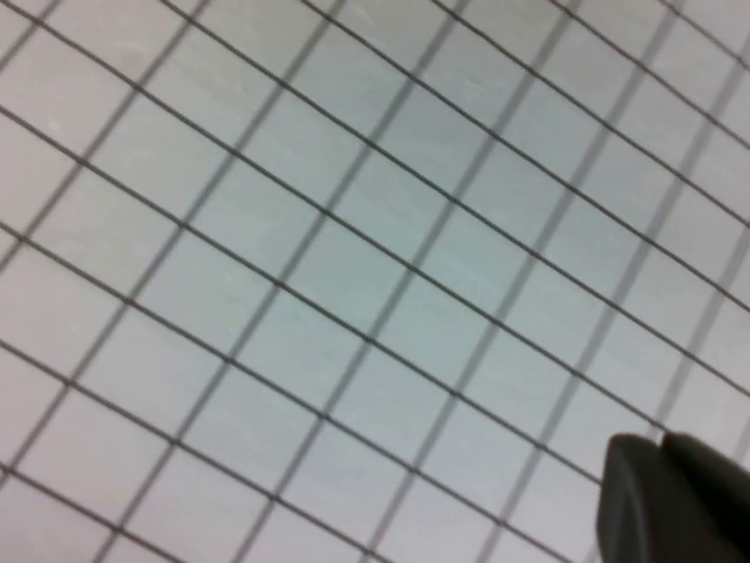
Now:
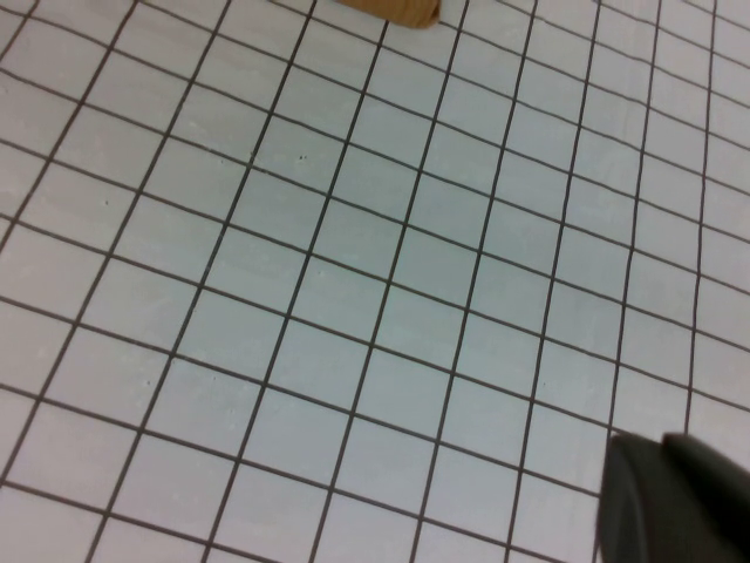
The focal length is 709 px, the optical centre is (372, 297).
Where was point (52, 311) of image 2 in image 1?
[158, 204]
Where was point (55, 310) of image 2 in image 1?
[162, 203]
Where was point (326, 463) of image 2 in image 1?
[418, 444]
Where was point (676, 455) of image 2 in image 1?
on the gripper
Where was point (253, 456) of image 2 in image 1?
[342, 418]
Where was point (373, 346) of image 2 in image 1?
[498, 324]
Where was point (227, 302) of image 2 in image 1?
[350, 236]
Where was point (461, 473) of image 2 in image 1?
[560, 488]
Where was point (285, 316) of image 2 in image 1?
[409, 267]
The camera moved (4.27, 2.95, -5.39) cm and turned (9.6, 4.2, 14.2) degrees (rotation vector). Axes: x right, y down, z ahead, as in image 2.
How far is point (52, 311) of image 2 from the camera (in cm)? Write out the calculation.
In image 1: (158, 204)
Lens distortion: small
Without the rotation = (158, 204) rotated by (-9.6, -4.2, -14.2) degrees = (99, 384)
Parallax in y = 384 - 311 = 73 px
Pixels from centre = 384 - 297 = 87 px
Depth = (focal length * move down - pixels from centre * move ahead) / parallax = (709 * 2.95 - 87 * (-5.39)) / 73 = (2091.55 - (-468.93)) / 73 = 2560.48 / 73 = 35.1 cm
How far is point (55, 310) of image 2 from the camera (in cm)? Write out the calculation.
In image 1: (162, 203)
Lens distortion: small
Without the rotation = (162, 203) rotated by (-9.6, -4.2, -14.2) degrees = (103, 382)
Parallax in y = 382 - 310 = 72 px
Pixels from centre = 382 - 297 = 85 px
Depth = (focal length * move down - pixels from centre * move ahead) / parallax = (709 * 2.95 - 85 * (-5.39)) / 72 = (2091.55 - (-458.15)) / 72 = 2549.7 / 72 = 35.4 cm
